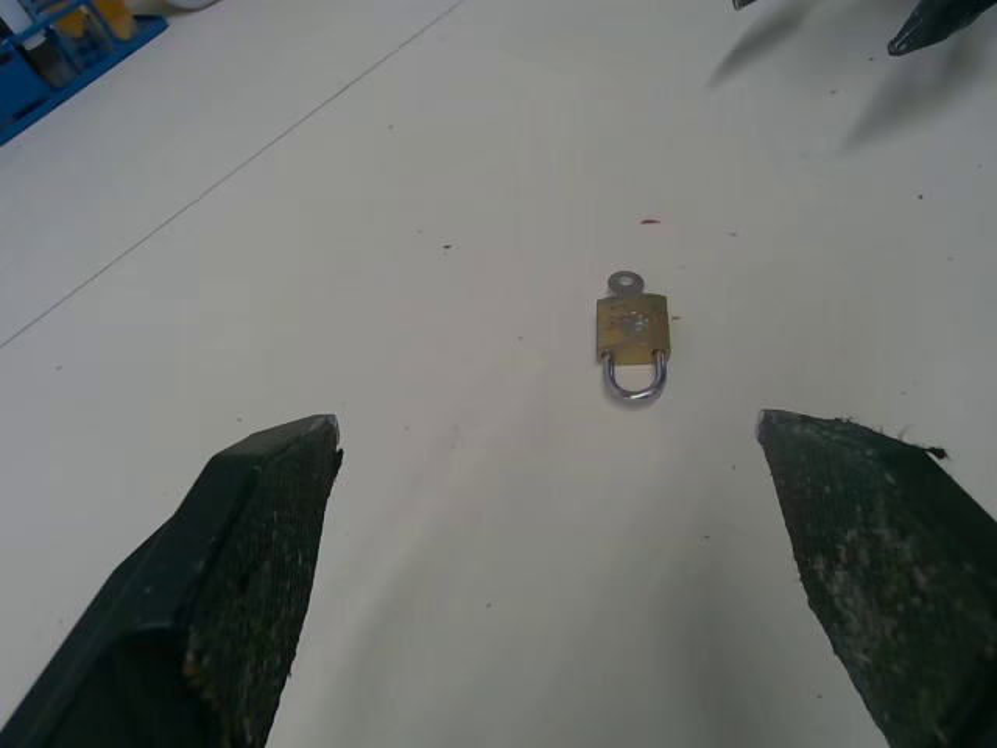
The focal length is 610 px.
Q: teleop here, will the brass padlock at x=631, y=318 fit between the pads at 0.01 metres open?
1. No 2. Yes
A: 1
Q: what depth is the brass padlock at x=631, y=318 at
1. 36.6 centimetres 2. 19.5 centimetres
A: 2
